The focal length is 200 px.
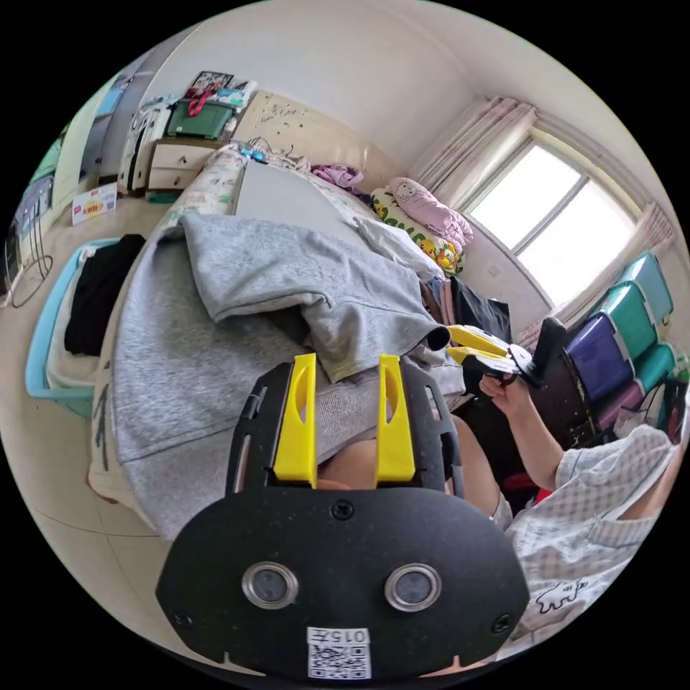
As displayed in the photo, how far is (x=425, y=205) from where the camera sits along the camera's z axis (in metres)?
1.376

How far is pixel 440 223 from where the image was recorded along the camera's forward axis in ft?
4.310

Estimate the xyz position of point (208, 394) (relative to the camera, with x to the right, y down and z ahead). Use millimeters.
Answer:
(-133, 42, 164)

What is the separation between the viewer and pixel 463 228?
1.419m

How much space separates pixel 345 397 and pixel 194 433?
17.5 cm

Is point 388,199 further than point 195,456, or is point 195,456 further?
point 388,199

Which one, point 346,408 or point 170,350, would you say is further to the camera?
point 346,408

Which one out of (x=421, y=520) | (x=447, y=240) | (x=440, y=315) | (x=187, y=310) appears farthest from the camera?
(x=447, y=240)

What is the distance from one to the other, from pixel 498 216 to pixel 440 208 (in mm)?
1087

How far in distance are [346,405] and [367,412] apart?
3.5cm

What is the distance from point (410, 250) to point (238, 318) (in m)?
0.764

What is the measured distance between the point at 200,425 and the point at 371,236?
2.858ft

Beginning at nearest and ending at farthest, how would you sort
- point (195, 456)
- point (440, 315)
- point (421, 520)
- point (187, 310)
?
point (421, 520), point (195, 456), point (187, 310), point (440, 315)

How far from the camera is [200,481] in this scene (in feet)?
0.399

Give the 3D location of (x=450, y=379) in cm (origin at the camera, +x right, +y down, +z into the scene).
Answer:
(25.0, 7.0, 45.3)

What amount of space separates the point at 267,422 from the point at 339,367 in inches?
6.36

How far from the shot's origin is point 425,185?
1.876 meters

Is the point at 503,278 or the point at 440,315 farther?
the point at 503,278

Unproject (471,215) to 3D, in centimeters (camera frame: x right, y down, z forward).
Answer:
(152.1, -166.3, 186.0)

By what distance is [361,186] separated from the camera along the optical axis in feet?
6.645

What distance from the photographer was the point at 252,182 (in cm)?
59.7

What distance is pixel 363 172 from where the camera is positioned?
1.909m

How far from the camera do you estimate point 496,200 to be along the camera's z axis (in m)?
1.575
